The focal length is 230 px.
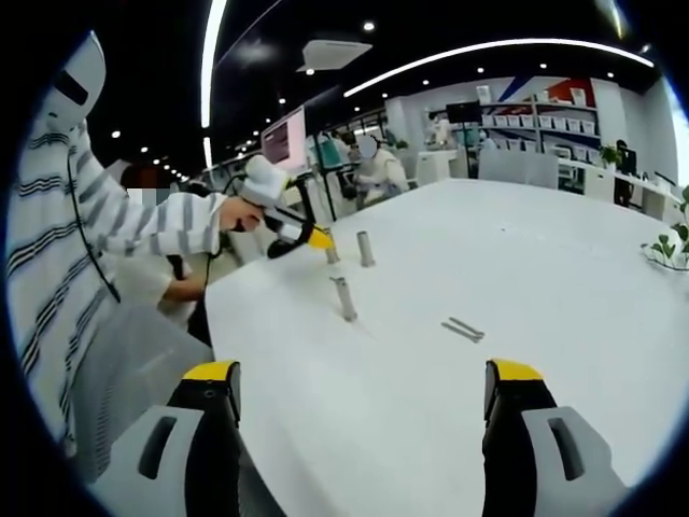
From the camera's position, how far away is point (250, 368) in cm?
25.1

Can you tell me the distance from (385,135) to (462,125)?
8.323ft

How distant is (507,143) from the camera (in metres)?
3.51

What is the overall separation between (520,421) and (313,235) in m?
0.36

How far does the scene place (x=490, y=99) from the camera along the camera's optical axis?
326.3 centimetres

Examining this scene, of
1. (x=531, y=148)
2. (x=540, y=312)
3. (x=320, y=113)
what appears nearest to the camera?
(x=540, y=312)

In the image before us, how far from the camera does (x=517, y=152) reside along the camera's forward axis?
768mm

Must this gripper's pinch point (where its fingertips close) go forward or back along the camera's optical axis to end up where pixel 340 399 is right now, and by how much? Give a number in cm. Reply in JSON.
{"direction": "forward", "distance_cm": 7.3}

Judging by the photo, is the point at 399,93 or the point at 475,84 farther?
the point at 399,93

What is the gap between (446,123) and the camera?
3.60 metres

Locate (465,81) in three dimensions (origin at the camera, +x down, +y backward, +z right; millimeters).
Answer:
(-4062, -3443, 2450)

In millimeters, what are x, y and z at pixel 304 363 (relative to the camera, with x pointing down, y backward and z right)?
(120, -249, -62)

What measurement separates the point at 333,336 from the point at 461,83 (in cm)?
579.6

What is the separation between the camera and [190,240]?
29.6cm

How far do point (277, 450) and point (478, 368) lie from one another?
8.35 inches

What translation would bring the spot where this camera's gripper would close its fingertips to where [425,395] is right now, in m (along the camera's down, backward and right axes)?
(0.063, -0.056, 0.062)

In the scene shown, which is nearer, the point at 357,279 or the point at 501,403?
the point at 501,403

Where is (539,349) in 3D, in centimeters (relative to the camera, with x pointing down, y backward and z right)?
(9.5, -17.6, 20.2)

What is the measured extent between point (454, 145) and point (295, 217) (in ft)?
14.21

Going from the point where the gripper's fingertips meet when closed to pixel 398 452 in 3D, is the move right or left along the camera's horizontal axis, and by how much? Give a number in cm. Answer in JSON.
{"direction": "right", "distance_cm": 3.1}

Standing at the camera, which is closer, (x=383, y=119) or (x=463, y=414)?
(x=463, y=414)

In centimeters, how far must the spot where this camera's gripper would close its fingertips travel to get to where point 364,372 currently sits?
11.2

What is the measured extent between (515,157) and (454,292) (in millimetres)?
928

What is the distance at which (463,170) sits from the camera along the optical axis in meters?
3.35

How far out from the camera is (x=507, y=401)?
8.6cm

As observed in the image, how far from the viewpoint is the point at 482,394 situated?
16.2cm

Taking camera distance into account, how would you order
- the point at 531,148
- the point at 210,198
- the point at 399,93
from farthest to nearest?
the point at 399,93, the point at 531,148, the point at 210,198
